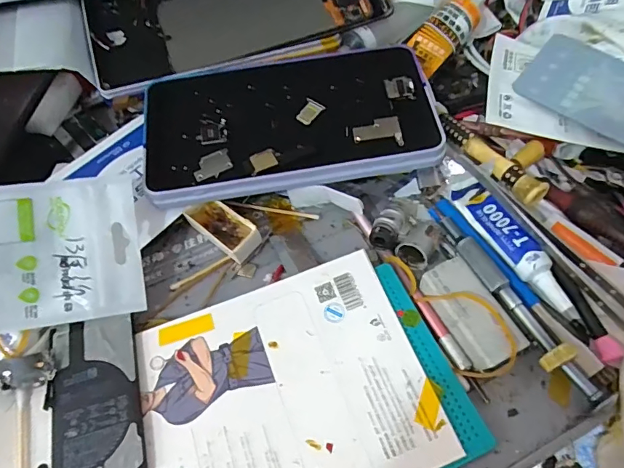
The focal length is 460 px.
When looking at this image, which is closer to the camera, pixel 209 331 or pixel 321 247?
pixel 209 331

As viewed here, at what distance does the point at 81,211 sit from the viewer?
0.259 meters

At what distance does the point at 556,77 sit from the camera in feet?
1.018

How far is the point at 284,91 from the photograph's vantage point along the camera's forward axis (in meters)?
0.317

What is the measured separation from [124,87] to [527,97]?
278 millimetres

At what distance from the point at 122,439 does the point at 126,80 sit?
0.808 ft

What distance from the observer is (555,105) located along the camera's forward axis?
0.979ft

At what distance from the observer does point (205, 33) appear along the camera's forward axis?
0.349 m

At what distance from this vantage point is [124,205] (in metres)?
0.265

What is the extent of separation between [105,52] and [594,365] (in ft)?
1.239

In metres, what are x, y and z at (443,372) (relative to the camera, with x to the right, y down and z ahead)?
(0.069, 0.073, 0.239)

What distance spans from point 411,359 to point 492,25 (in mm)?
292

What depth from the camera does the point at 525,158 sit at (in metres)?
0.293

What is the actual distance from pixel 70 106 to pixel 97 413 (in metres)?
0.226

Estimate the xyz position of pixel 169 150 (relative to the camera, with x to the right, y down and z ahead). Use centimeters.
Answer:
(-9.2, -5.4, 29.4)

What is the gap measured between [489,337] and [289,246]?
0.128 meters

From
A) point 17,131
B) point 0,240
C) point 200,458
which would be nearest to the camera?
point 200,458

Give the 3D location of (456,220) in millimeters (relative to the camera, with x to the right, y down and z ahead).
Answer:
(89, -8, 282)

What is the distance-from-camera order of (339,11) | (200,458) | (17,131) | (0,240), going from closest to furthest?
(200,458) → (0,240) → (17,131) → (339,11)

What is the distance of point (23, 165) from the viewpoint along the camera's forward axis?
0.306 meters

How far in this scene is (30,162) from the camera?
0.310 m

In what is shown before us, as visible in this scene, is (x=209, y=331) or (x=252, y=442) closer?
(x=252, y=442)
